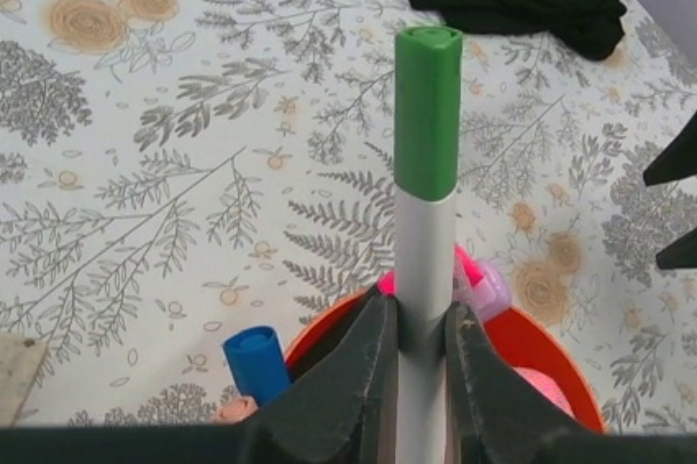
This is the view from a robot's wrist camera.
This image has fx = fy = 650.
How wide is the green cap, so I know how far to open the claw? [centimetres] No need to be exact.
1cm

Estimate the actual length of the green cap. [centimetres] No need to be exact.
3cm

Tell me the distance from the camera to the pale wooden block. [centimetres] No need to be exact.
25cm

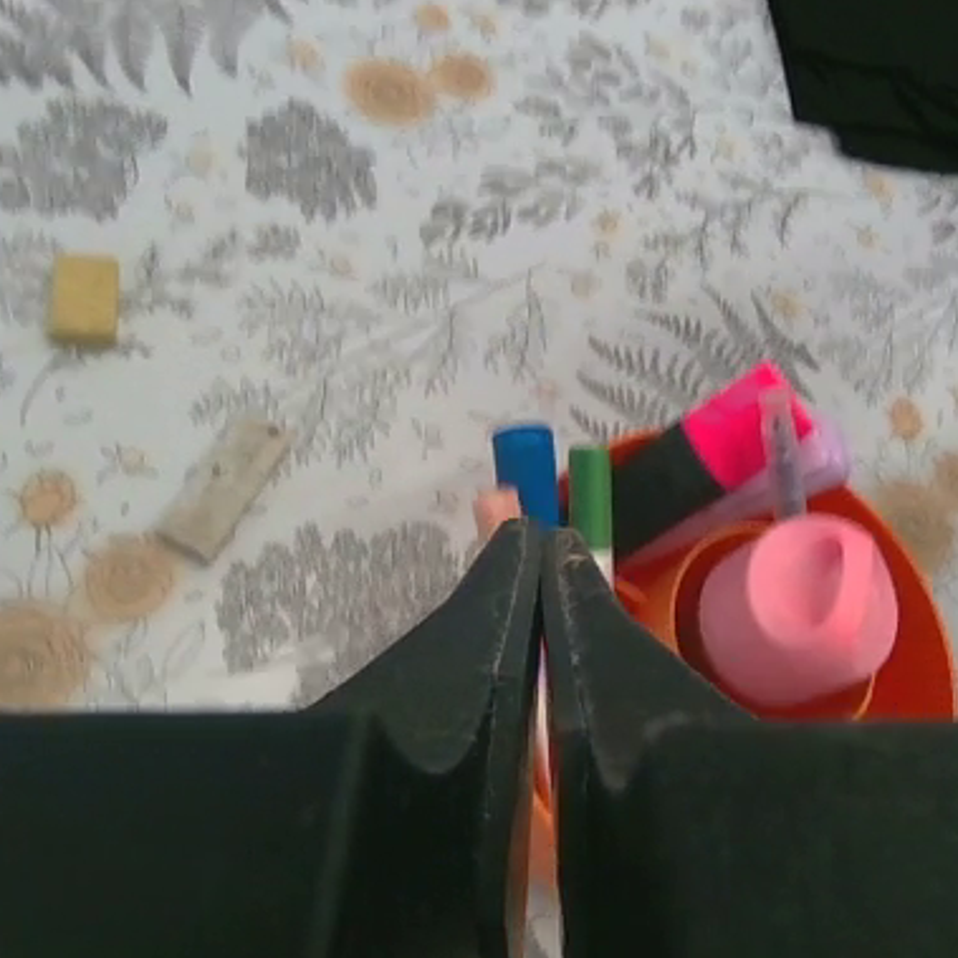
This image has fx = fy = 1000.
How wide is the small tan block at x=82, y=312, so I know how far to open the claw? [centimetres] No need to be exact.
2cm

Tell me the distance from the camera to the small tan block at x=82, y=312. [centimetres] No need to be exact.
35cm

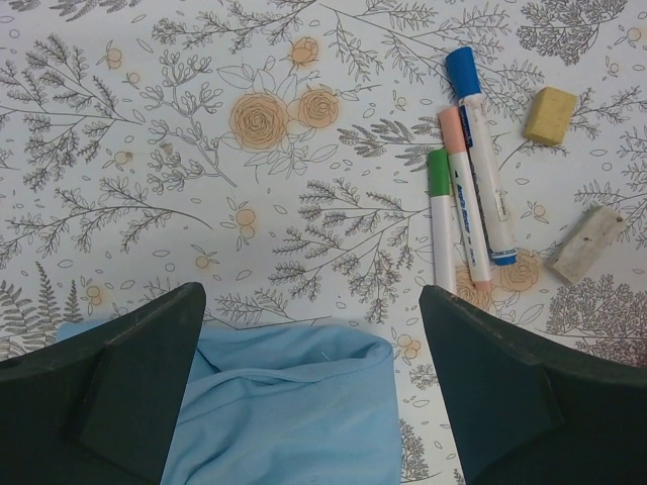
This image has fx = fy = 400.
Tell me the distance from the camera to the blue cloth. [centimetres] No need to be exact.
23cm

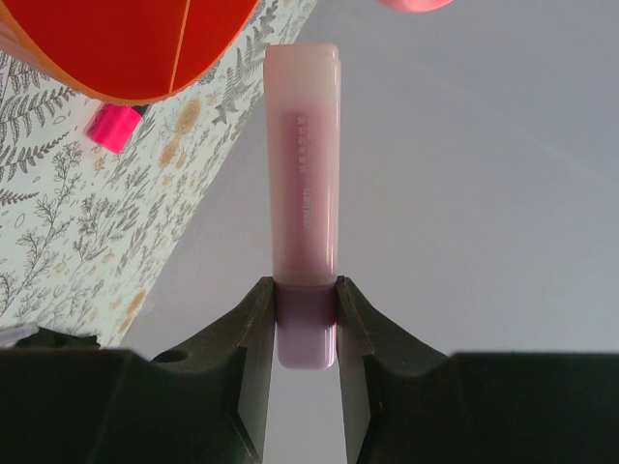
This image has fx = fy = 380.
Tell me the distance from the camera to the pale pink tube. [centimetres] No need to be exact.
11cm

